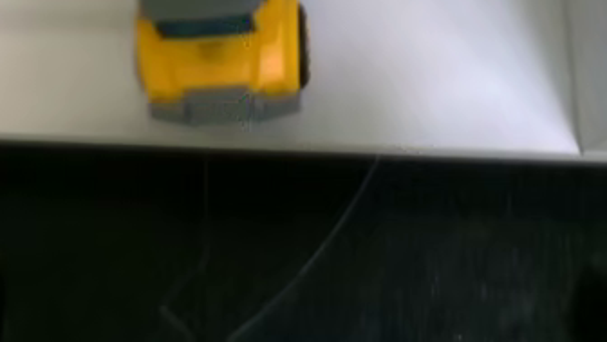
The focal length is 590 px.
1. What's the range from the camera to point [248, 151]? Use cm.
Depth: 23 cm.
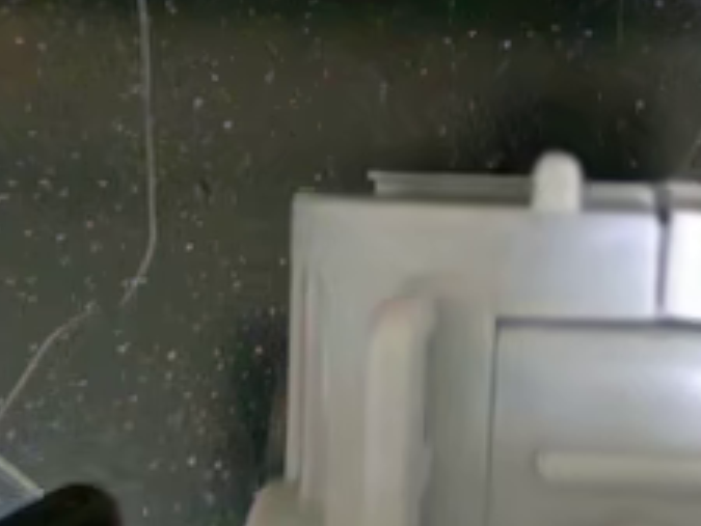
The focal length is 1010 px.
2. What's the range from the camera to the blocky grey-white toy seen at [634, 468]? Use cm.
Depth: 7 cm.
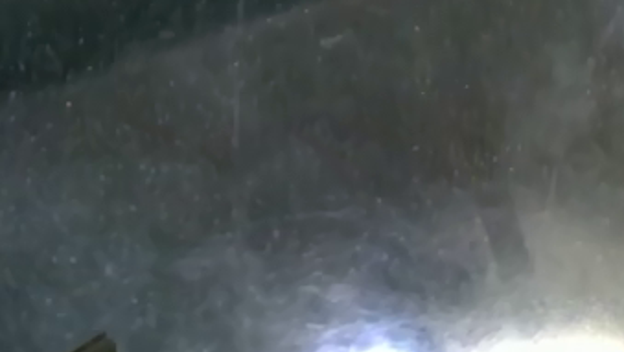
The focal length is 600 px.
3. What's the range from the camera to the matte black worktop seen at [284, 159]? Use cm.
Depth: 34 cm.
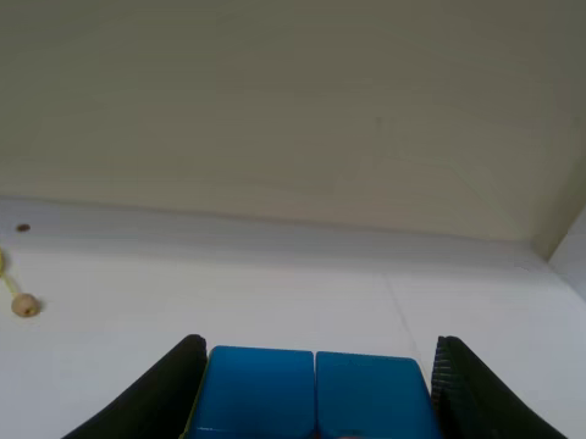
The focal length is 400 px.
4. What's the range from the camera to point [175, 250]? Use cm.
Depth: 29 cm.
